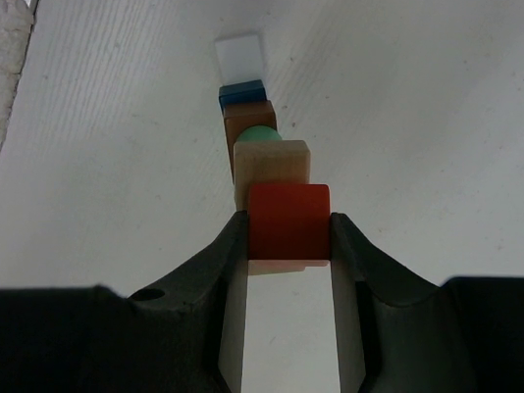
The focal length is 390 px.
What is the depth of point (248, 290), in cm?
36.0
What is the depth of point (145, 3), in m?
0.253
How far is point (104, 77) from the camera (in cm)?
26.7
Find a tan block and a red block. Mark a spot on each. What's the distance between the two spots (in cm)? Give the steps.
Tan block: pixel (262, 162), depth ≈ 15.6 cm
Red block: pixel (288, 214), depth ≈ 14.1 cm
Offset across the image ≈ 2.2 cm
Depth offset = 15.6 - 14.1 = 1.5 cm
Distance = √(offset across the image² + depth offset²) = √(2.2² + 1.5²) = 2.7 cm
